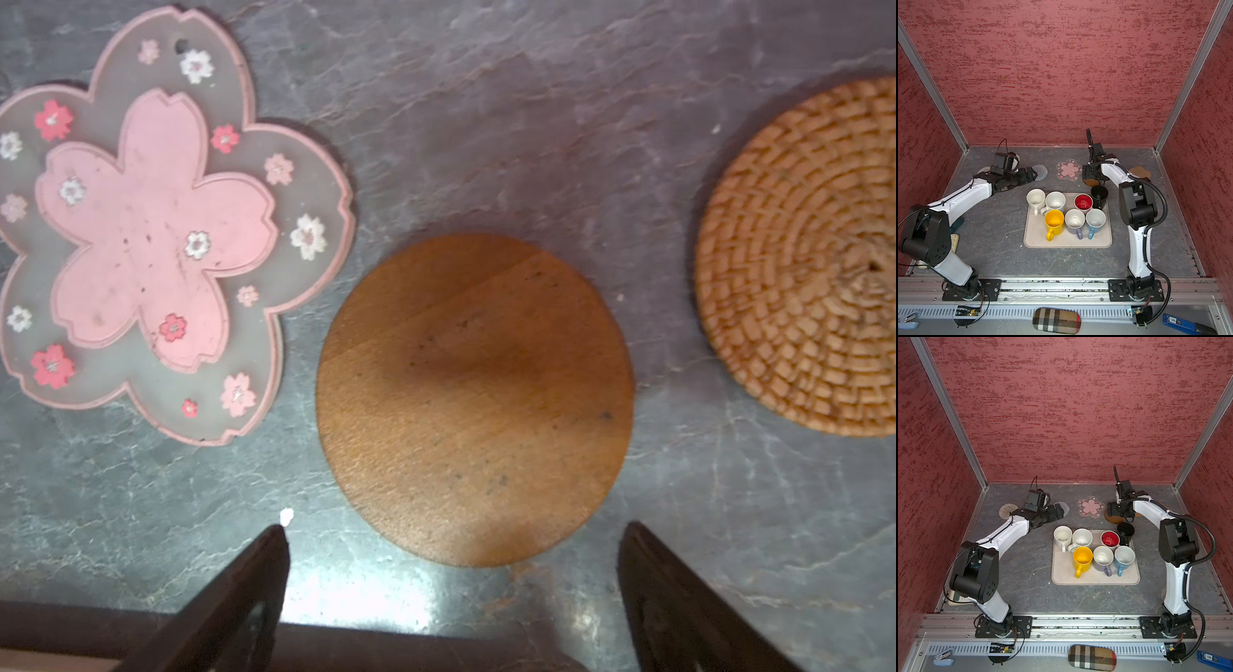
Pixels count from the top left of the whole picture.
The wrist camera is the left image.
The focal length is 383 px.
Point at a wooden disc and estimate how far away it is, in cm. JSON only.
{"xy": [474, 402], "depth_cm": 13.2}
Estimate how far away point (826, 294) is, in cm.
12.6
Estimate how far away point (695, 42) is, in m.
0.131
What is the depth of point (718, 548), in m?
0.137
